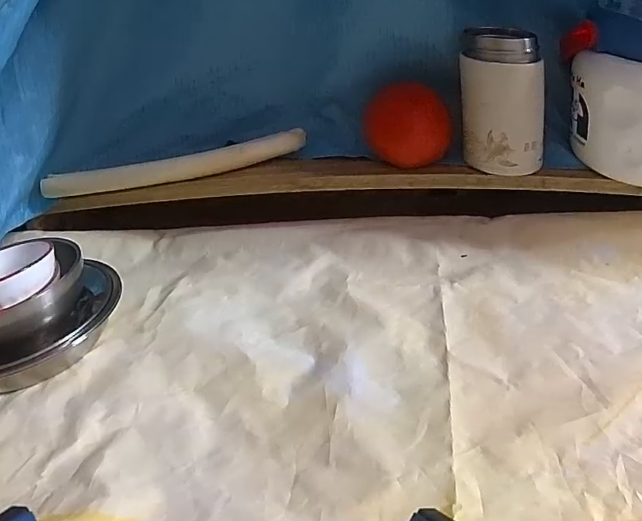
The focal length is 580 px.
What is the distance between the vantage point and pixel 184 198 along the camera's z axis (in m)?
0.484

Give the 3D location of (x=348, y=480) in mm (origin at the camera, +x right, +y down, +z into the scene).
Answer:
(16, 106, 267)

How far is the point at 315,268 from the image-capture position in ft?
1.490

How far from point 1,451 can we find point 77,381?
72 millimetres

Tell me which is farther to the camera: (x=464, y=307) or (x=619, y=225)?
(x=619, y=225)

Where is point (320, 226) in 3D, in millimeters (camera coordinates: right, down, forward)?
(0, -29, 497)

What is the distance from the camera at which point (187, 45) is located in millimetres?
484

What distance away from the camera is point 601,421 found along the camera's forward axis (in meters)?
0.287

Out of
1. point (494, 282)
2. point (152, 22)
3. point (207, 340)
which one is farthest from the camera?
point (152, 22)

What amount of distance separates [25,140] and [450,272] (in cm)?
36.1

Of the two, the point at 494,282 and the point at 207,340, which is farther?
the point at 494,282

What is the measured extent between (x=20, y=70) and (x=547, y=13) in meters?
0.433

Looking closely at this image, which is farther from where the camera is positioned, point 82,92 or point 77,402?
point 82,92

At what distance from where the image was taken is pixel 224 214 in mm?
536

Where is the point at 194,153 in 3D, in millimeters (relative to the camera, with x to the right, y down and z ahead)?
(-113, -101, 520)

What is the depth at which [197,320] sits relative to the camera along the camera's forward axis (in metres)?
0.401

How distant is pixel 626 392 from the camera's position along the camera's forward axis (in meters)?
0.305

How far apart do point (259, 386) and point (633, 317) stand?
267 mm

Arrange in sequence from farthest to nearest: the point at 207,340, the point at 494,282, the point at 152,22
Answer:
the point at 152,22
the point at 494,282
the point at 207,340

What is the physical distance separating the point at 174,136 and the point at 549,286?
1.151 feet

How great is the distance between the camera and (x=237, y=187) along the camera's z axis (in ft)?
1.566

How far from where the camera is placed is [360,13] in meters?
0.444

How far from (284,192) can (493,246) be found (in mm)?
186
